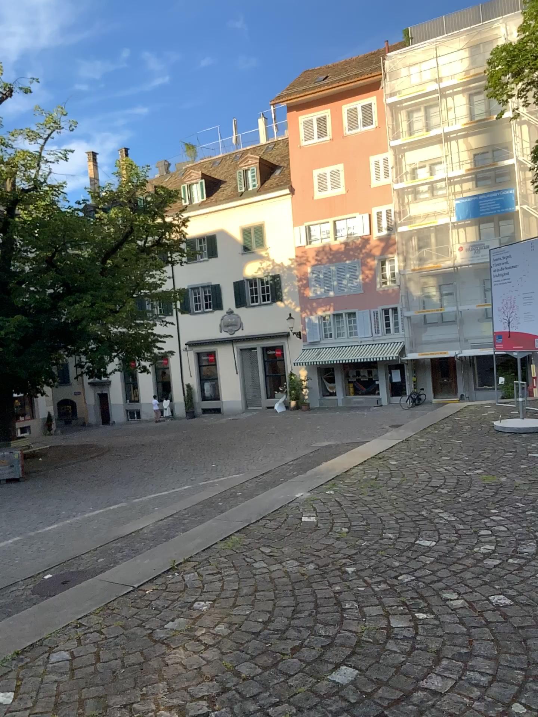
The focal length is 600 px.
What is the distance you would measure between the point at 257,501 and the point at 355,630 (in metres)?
2.32

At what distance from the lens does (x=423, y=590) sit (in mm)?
2947

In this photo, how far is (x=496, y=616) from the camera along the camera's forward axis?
266cm

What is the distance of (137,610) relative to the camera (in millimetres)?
2975

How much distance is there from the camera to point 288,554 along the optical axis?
360 centimetres

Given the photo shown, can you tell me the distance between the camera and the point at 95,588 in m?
3.24

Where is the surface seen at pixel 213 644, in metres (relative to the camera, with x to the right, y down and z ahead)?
(-0.24, 1.27, 2.60)

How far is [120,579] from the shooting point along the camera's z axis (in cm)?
334

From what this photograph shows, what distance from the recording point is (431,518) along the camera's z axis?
4.10 metres

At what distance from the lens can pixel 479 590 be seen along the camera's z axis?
2910mm

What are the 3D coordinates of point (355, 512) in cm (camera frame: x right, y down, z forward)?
(64, 118, 438)

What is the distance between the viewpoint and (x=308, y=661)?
2.41 m

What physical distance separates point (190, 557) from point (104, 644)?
1057mm

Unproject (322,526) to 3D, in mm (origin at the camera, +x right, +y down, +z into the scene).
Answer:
(371, 1199, 4086)
